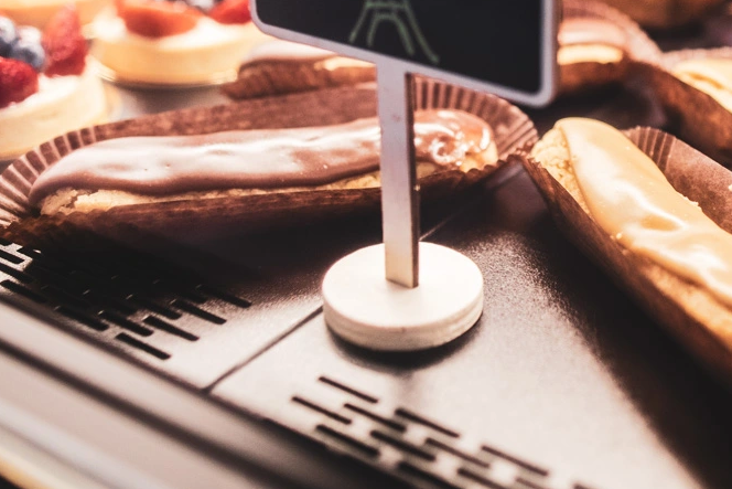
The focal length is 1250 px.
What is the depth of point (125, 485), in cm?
25.2
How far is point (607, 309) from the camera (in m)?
0.32
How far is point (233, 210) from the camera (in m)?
0.33
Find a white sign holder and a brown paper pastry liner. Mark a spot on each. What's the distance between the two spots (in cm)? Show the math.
White sign holder: pixel (399, 266), depth: about 30.7 cm
Brown paper pastry liner: pixel (244, 206), depth: about 33.1 cm
Offset across the image: about 4.5 cm
Depth offset = 33.1 - 30.7 = 2.4 cm
Total distance = sqrt(offset across the image^2 + depth offset^2) = sqrt(4.5^2 + 2.4^2) = 5.1 cm
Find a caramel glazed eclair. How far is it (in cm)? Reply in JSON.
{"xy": [250, 162], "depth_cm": 33.6}
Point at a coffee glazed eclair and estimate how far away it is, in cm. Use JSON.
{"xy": [727, 291], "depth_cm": 28.1}
